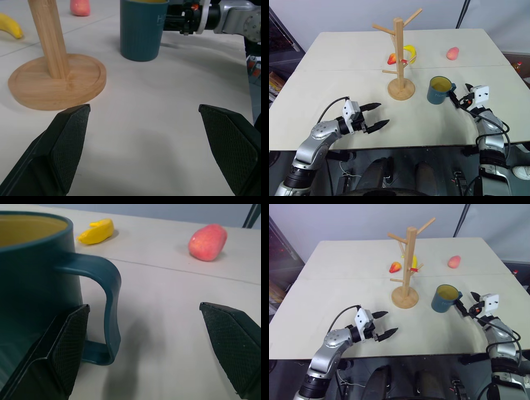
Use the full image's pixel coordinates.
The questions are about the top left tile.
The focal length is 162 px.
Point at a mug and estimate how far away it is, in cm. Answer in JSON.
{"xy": [143, 28], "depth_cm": 25.2}
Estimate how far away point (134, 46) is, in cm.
27.4
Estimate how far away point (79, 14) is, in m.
0.465
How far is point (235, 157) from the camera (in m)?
0.068
